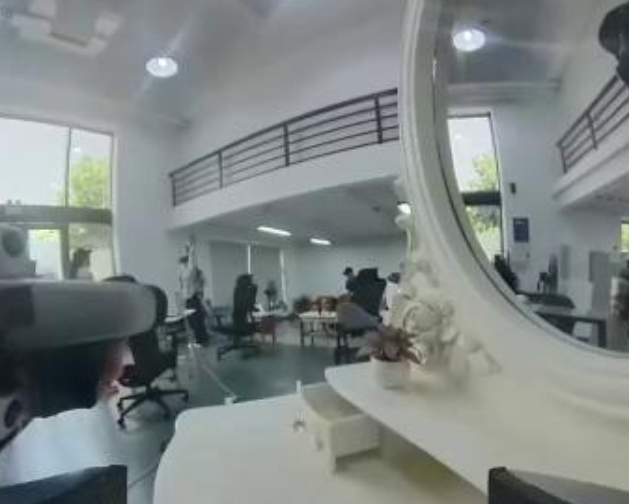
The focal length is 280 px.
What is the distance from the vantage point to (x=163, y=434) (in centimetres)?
156.7

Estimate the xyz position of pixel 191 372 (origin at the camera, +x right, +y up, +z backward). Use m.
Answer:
(-1.483, -1.371, -2.964)

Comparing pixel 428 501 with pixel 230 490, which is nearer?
pixel 428 501

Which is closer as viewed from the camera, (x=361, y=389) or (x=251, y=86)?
(x=361, y=389)

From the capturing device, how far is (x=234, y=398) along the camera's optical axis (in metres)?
2.23

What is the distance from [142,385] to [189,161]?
15.198 feet

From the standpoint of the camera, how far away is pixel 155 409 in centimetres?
196.2

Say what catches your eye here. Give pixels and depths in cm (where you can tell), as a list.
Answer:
- little white drawer (336, 419)
- small flower pot (387, 359): 37.7 cm

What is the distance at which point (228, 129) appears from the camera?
16.364 ft

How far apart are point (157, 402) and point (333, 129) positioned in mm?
4102

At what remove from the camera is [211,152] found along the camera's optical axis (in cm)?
510.9

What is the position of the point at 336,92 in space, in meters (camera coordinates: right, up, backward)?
(0.334, 2.397, -4.205)

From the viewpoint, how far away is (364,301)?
328.4 centimetres

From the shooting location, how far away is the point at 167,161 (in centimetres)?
542.9

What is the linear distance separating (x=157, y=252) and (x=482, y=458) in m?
5.77

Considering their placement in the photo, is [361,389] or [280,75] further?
[280,75]

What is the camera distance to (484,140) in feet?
13.22

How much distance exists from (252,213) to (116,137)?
9.685 ft
